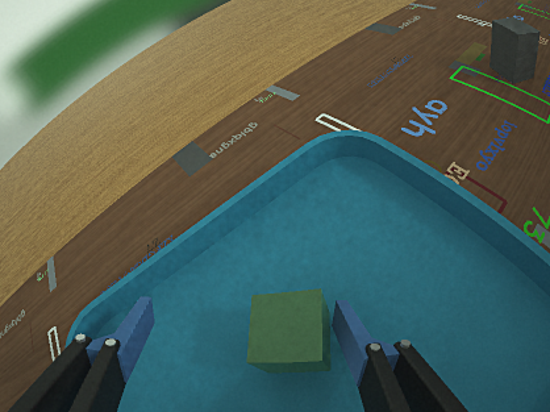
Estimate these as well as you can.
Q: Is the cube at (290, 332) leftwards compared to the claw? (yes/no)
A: No
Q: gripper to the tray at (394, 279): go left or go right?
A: Right
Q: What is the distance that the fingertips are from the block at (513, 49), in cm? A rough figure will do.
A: 35 centimeters
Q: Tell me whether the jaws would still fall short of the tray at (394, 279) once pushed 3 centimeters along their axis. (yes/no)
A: No
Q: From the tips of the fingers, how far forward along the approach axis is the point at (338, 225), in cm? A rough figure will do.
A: 6 centimeters
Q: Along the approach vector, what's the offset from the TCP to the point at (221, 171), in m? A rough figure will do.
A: 0.15 meters
